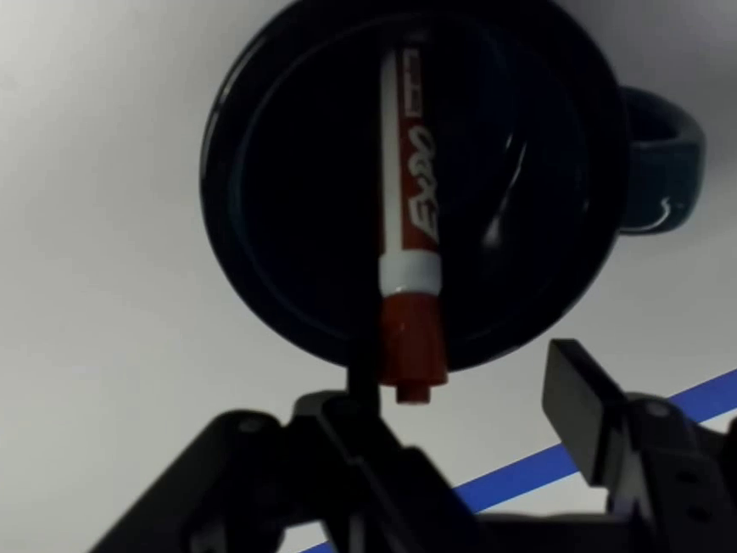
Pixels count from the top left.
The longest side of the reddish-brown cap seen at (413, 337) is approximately 1.1 inches.
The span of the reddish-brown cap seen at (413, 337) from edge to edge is 0.6 inches.
